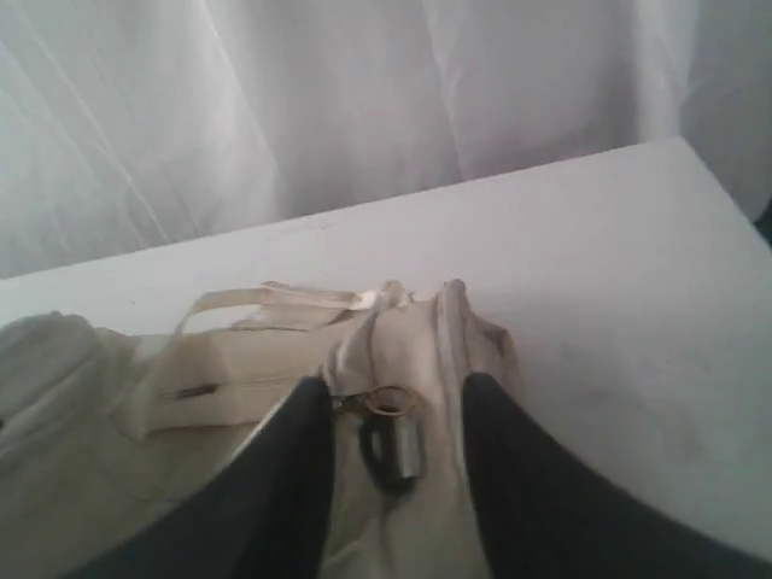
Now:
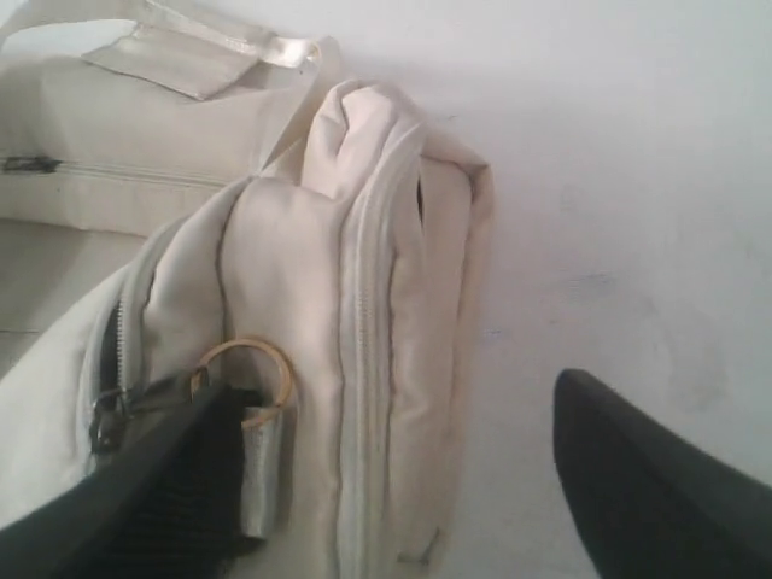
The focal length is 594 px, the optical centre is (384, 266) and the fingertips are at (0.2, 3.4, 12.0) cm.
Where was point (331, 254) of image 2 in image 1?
[431, 324]
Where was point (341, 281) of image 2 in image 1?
[438, 336]
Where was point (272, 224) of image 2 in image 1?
[396, 323]
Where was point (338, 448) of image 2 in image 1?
[449, 421]
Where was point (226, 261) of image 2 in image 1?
[373, 347]
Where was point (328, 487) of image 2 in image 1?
[448, 442]
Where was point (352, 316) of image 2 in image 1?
[446, 351]
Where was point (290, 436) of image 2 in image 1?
[420, 426]
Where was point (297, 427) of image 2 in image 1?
[424, 422]
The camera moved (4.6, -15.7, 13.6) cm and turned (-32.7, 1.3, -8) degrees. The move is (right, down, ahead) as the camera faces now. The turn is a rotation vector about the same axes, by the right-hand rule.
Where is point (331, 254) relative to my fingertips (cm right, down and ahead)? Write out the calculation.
Same point in image 1: (431, 324)
Lens distortion: small
Corrected for the turn = (431, 324) rotated by (32.7, -1.3, 8) degrees = (438, -31)
Disparity in y = -31 − 254 = -285 px
Pixels from centre = -31 − 266 = -297 px
Depth = (focal length × move down − pixels from centre × move ahead) ÷ disparity = (594 × (-15.7) − (-297) × 13.6) ÷ (-285) = (-9325.8 − (-4039.2)) ÷ (-285) = -5286.6 ÷ (-285) = 18.5 cm
Right of the camera = (x − centre x) × depth ÷ focal length = (331 − 384) × 18.5 ÷ 594 = -1.7 cm
Down from the camera = (y − centre y) × depth ÷ focal length = (254 − 266) × 18.5 ÷ 594 = -0.4 cm
From the fingertips = (right, down, depth) − fingertips = (-1.7, -0.4, 18.5) − (0.2, 3.4, 12.0) = (-1.9, -3.8, 6.5) cm
Is that point where the fingertips would close? no
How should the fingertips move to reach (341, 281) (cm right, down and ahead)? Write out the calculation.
Same point in image 1: (438, 336)
Lens distortion: small
Corrected for the turn = (438, 336) rotated by (32.7, -1.3, 8) degrees = (443, -15)
Disparity in y = -15 − 281 = -296 px
Pixels from centre = -15 − 266 = -281 px
Depth = (focal length × move down − pixels from centre × move ahead) ÷ disparity = (594 × (-15.7) − (-281) × 13.6) ÷ (-296) = (-9325.8 − (-3821.6)) ÷ (-296) = -5504.2 ÷ (-296) = 18.6 cm
Right of the camera = (x − centre x) × depth ÷ focal length = (341 − 384) × 18.6 ÷ 594 = -1.3 cm
Down from the camera = (y − centre y) × depth ÷ focal length = (281 − 266) × 18.6 ÷ 594 = 0.5 cm
From the fingertips = (right, down, depth) − fingertips = (-1.3, 0.5, 18.6) − (0.2, 3.4, 12.0) = (-1.5, -2.9, 6.6) cm
Is that point where the fingertips would close? no
